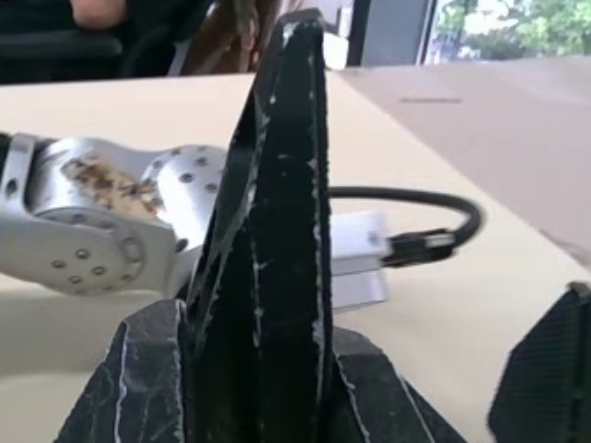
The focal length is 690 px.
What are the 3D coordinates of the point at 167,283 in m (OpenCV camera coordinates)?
(-0.052, 0.026, 0.272)

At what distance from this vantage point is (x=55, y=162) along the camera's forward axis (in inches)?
10.13

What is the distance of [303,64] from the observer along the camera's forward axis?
0.08 meters

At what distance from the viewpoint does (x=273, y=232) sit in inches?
2.85

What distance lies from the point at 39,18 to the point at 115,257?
3.364ft

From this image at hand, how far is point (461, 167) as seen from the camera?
20.20 inches

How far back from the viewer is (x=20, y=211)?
9.65 inches

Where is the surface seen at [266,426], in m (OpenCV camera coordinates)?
(-0.003, 0.022, 0.072)

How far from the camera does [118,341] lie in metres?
0.07

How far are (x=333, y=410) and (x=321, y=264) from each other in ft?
0.05

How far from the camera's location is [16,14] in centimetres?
115.4

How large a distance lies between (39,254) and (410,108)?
0.42 meters

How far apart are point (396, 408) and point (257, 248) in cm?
2.2

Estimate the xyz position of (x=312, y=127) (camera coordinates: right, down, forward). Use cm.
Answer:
(0.2, -1.0, 7.9)

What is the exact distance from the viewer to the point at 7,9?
116.2 centimetres

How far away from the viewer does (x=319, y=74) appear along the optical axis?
0.08 metres

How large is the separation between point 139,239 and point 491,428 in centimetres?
14.5

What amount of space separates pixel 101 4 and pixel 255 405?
109.0 cm
